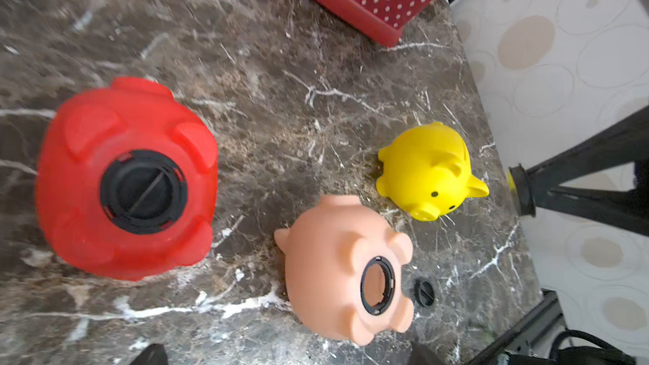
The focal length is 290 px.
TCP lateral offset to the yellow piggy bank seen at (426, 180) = 16.5 cm right.
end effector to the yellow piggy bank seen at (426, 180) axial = 25.0 cm.
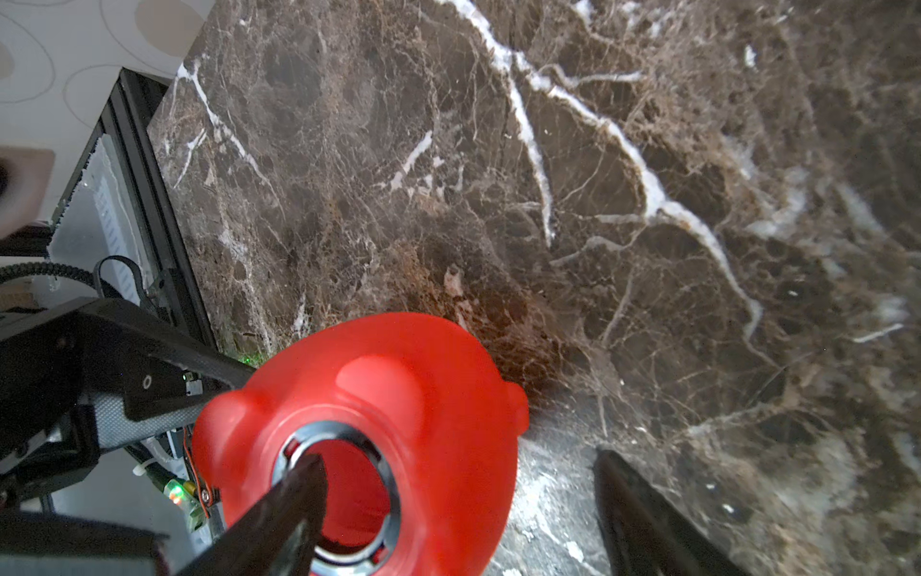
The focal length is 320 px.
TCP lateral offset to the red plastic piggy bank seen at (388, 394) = 2.1 cm left.
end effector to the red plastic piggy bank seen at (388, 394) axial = 0.6 cm.
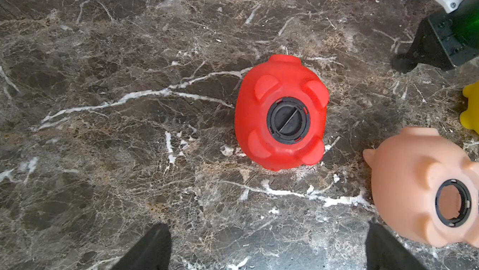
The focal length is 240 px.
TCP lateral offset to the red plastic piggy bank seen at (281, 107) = 1.4 cm right.
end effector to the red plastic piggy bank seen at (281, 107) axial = 14.6 cm.
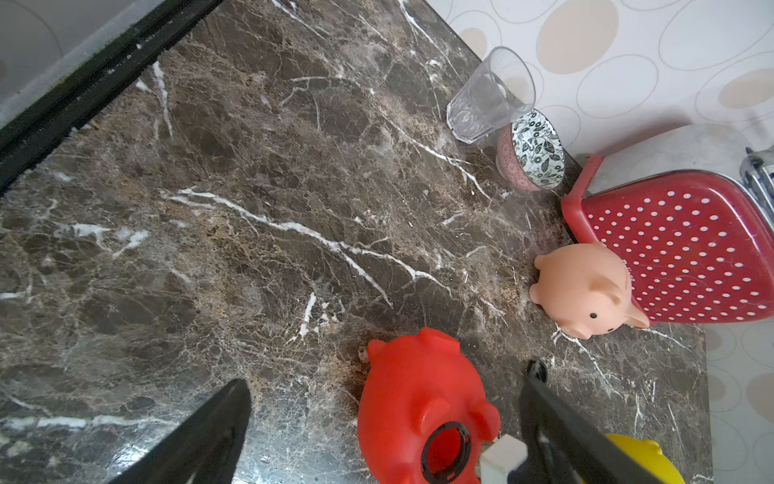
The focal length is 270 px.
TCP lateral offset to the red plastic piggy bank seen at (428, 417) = 3.2 cm right.
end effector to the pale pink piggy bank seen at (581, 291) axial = 21.2 cm.
